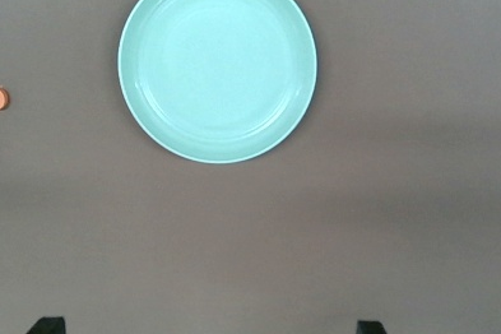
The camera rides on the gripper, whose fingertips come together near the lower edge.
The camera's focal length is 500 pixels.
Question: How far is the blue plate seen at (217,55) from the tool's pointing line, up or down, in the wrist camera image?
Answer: Up 12 cm

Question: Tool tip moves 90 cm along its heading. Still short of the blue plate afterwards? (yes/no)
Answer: No

